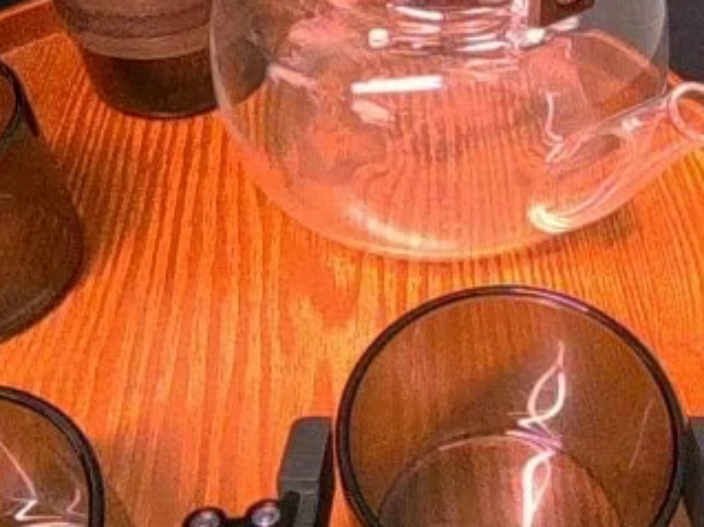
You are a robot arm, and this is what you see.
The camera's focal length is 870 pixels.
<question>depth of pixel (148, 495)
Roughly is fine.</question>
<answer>Approximately 23 centimetres</answer>
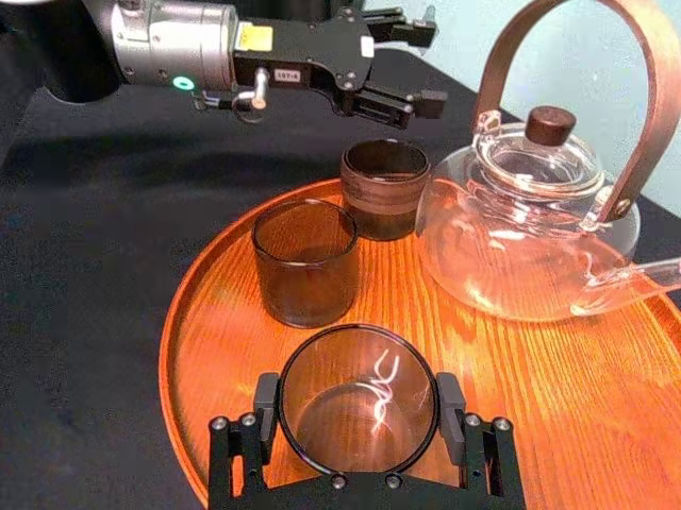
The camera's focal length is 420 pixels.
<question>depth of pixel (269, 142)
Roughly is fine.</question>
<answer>Approximately 48 centimetres</answer>
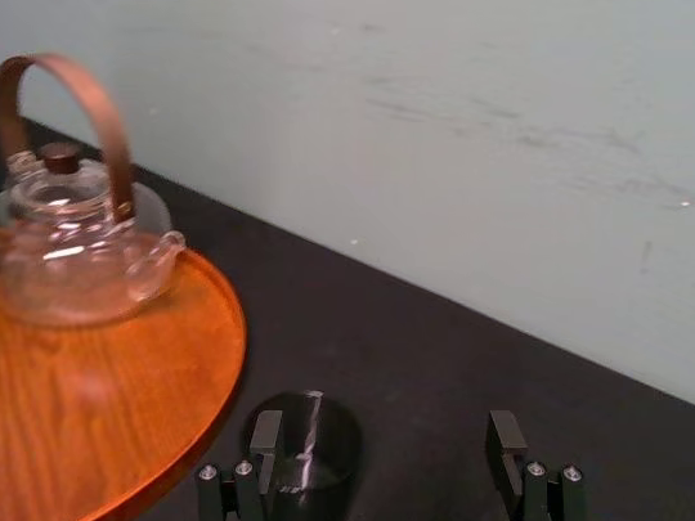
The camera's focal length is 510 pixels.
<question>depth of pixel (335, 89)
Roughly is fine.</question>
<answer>Approximately 47 centimetres</answer>
